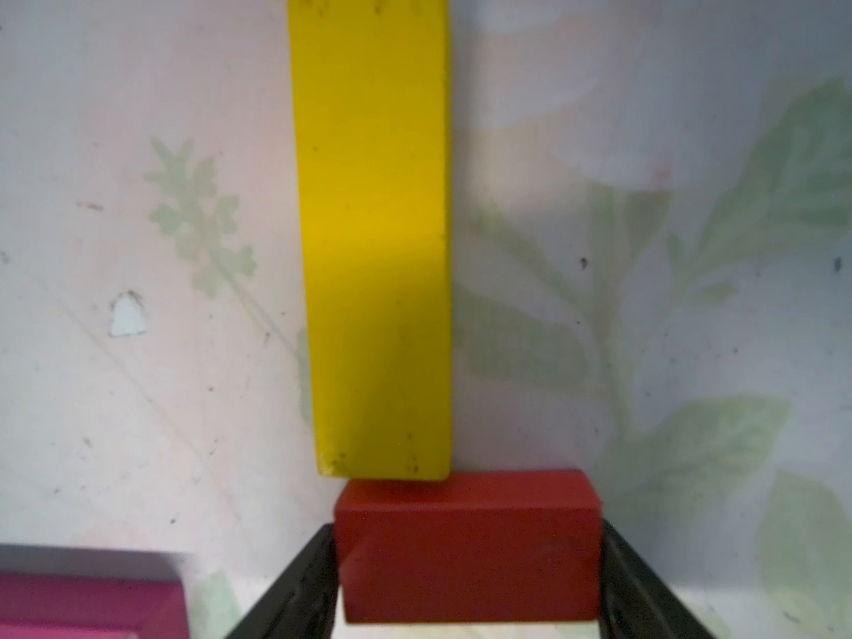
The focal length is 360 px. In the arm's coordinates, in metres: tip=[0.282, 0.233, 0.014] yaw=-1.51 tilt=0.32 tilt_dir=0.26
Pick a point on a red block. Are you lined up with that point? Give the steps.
Red block: pixel (468, 559)
Going straight down, the gripper lands at: (452, 532)
Error right in the picture ≈ 0.004 m
Error up in the picture ≈ 0.006 m (as if seen from straight overhead; perspective puts the point's pixel below the landing spot)
Picture right, in the arm's axes = (cos(yaw), sin(yaw)) = (cos(-1.51), sin(-1.51)) = (0.061, -0.998)
Picture up, in the arm's axes = (-sin(yaw), cos(yaw)) = (0.998, 0.061)
Move = error right * picture right + error up * picture up = 0.004 * (0.061, -0.998) + 0.006 * (0.998, 0.061) = (0.006, -0.004) m
Target = tip + move = (0.282, 0.233) + (0.006, -0.004) = (0.288, 0.229) m
Distance to move = sqrt(0.006^2 + (-0.004)^2) = 0.007 m
Lined up (within 0.02 m)? 0.007 < 0.02, so yes
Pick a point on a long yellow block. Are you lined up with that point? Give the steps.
Long yellow block: pixel (373, 238)
Going straight down, the gripper lands at: (452, 532)
Error right in the picture ≈ -0.016 m
Error up in the picture ≈ 0.069 m
Picture right, in the arm's axes = (cos(yaw), sin(yaw)) = (cos(-1.51), sin(-1.51)) = (0.061, -0.998)
Picture up, in the arm's axes = (-sin(yaw), cos(yaw)) = (0.998, 0.061)
Move = error right * picture right + error up * picture up = -0.016 * (0.061, -0.998) + 0.069 * (0.998, 0.061) = (0.068, 0.020) m
Target = tip + move = (0.282, 0.233) + (0.068, 0.020) = (0.350, 0.253) m
Distance to move = sqrt(0.068^2 + 0.020^2) = 0.071 m
Lined up (within 0.02 m)? 0.071 >= 0.02, so no
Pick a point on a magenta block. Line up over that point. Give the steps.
Magenta block: pixel (59, 601)
Going straight down, the gripper lands at: (452, 532)
Error right in the picture ≈ -0.107 m
Error up in the picture ≈ -0.021 m
Picture right, in the arm's axes = (cos(yaw), sin(yaw)) = (cos(-1.51), sin(-1.51)) = (0.061, -0.998)
Picture up, in the arm's axes = (-sin(yaw), cos(yaw)) = (0.998, 0.061)
Move = error right * picture right + error up * picture up = -0.107 * (0.061, -0.998) + (-0.021) * (0.998, 0.061) = (-0.027, 0.106) m
Target = tip + move = (0.282, 0.233) + (-0.027, 0.106) = (0.255, 0.339) m
Distance to move = sqrt((-0.027)^2 + 0.106^2) = 0.109 m
Lined up to begin with (within 0.02 m)? 0.109 >= 0.02, so no
